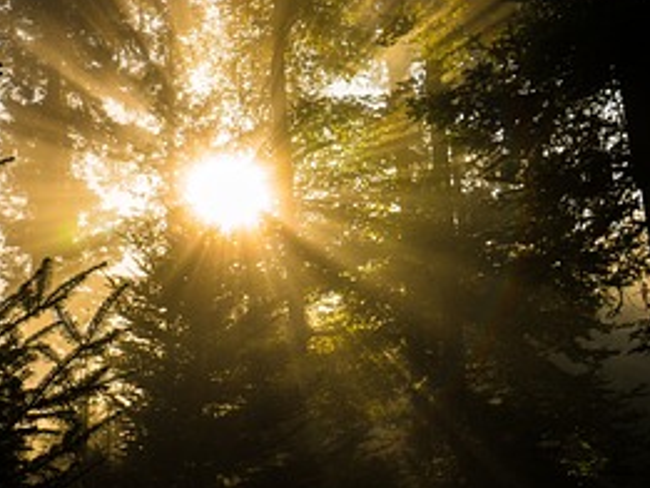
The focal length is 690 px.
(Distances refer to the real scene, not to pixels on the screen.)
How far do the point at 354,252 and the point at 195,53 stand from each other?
23.2 feet

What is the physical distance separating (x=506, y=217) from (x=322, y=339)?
4.54 metres

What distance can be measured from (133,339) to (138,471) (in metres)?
1.71

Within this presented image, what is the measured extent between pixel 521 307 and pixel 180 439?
988 cm

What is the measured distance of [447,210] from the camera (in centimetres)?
1431

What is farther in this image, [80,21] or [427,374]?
[80,21]

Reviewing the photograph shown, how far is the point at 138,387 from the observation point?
811cm

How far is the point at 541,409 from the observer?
13766 millimetres

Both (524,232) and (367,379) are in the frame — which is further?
(367,379)

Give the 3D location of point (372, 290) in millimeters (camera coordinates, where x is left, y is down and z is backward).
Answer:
(-786, 847, -13334)

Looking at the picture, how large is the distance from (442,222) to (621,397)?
5.33 metres

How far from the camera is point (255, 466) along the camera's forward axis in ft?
25.6

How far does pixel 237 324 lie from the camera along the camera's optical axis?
8558 millimetres

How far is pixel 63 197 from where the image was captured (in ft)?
71.1

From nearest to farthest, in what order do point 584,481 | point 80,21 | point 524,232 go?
point 524,232, point 584,481, point 80,21

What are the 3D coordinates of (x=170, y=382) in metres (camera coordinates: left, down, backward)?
(1.81, 1.62, -7.97)

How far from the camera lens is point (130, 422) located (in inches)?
325

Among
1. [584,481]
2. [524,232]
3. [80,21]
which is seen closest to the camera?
[524,232]

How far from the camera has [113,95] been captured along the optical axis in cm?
1811

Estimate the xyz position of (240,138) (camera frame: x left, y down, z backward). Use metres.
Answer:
(1.74, -2.14, -13.95)

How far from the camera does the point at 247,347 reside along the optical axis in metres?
8.41

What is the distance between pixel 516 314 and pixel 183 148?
791cm

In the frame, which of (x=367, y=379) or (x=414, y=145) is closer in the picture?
(x=367, y=379)
